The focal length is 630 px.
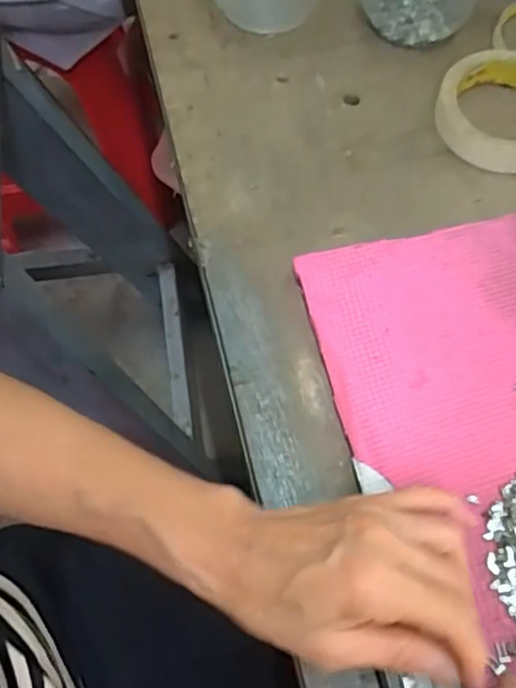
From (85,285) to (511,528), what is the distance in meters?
1.007

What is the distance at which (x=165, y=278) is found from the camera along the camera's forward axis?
3.443 feet

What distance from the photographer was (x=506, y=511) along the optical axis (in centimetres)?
33.9

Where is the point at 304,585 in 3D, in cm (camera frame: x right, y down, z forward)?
(2.0, 10.5, 26.3)

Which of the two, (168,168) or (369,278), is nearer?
(369,278)

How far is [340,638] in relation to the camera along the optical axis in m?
0.268

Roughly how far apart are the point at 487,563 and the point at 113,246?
2.567 ft

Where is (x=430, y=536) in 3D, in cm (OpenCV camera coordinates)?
(8.4, 9.4, 29.1)

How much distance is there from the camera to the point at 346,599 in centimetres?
25.6

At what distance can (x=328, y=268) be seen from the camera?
0.412 meters

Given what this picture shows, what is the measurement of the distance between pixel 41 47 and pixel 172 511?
0.850 m

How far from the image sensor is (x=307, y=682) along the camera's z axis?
0.320 meters

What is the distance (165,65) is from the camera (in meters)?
0.510

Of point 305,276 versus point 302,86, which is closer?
point 305,276

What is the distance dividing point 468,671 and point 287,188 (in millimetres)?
327

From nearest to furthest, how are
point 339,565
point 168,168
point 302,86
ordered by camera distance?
point 339,565, point 302,86, point 168,168

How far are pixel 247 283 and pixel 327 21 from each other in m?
0.249

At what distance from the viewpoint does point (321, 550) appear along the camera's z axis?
271 mm

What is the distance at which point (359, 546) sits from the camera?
0.267 meters

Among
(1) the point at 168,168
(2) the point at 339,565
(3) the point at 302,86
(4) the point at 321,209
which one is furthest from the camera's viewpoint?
(1) the point at 168,168

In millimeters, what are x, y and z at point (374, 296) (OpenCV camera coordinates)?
(76, -30, 404)

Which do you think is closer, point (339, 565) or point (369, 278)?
point (339, 565)

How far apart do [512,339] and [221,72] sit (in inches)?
11.75
